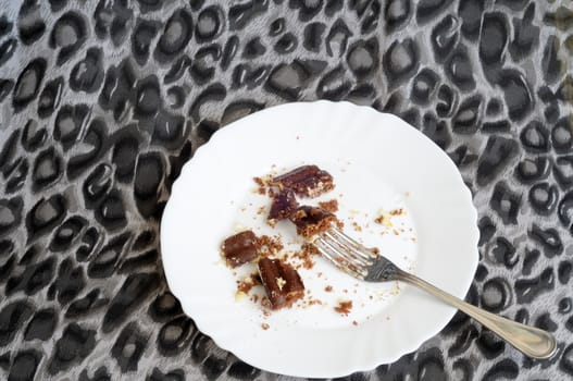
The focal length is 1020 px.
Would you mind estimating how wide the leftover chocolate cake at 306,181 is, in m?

0.021 m.

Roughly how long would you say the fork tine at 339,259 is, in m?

0.039 m.

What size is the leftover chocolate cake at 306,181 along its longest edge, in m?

0.042 m.

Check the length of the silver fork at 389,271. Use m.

0.168 m.

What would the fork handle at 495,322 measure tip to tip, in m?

0.106 m.

